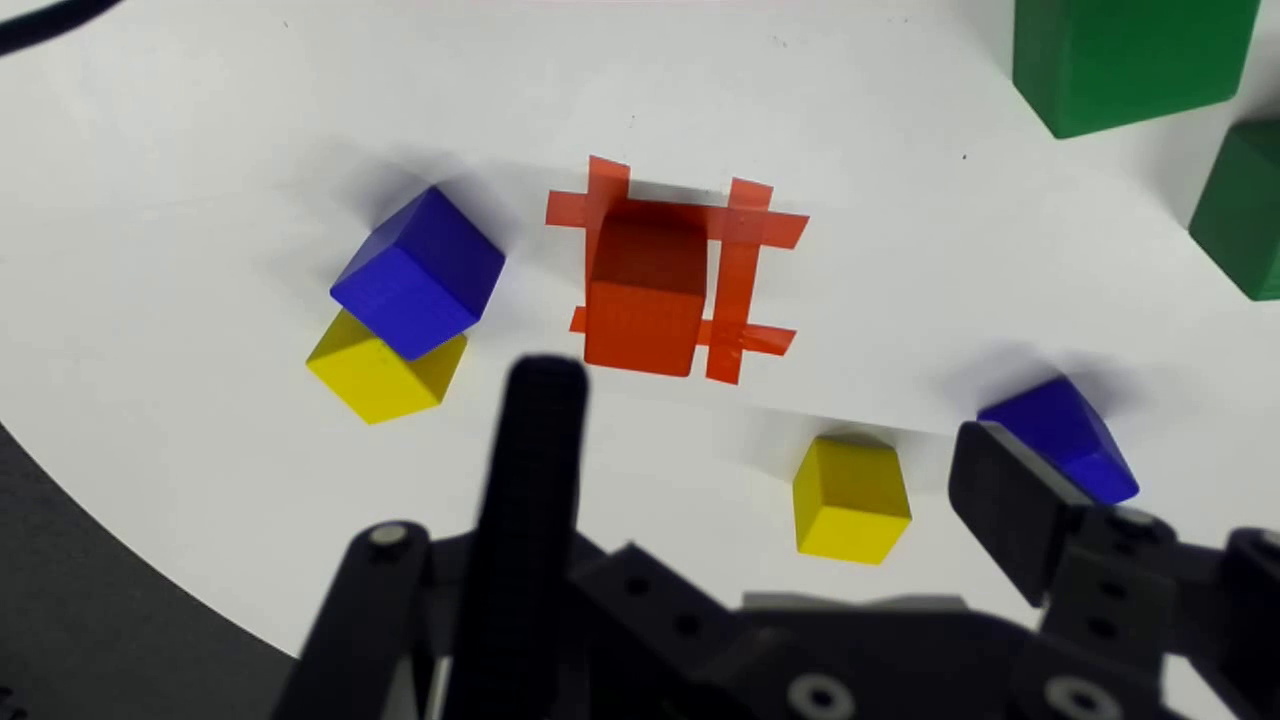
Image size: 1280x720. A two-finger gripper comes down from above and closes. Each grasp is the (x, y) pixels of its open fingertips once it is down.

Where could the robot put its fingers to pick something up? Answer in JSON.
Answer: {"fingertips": [[310, 301], [484, 351]]}

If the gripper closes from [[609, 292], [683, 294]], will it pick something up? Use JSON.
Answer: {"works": false, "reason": "too_narrow"}

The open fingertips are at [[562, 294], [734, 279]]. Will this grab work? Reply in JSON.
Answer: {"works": true}

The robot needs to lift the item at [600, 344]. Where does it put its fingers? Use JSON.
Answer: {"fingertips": [[573, 280], [722, 302]]}

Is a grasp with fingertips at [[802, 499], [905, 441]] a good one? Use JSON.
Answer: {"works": false, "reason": "finger_hits_object"}

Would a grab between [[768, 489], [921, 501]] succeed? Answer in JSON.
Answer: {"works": true}

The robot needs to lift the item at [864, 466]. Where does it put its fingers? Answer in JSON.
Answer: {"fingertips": [[770, 487], [920, 500]]}

